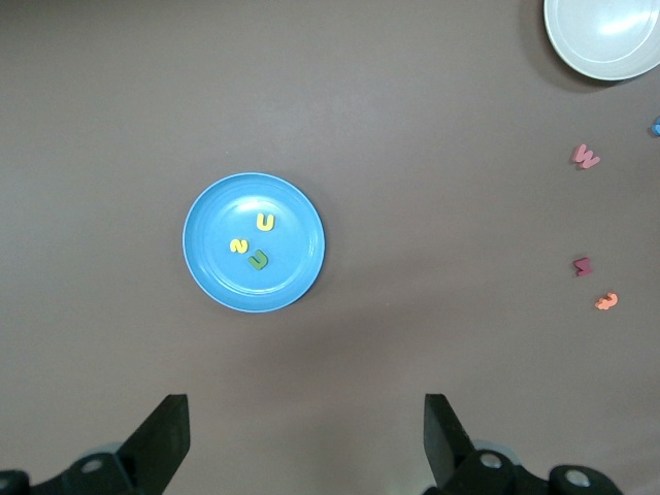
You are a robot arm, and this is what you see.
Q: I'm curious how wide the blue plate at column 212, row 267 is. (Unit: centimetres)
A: 19.8 cm
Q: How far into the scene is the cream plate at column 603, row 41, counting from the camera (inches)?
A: 21.2 in
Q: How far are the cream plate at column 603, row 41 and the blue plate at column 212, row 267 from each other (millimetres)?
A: 623 mm
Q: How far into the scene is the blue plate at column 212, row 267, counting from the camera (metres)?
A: 0.576 m
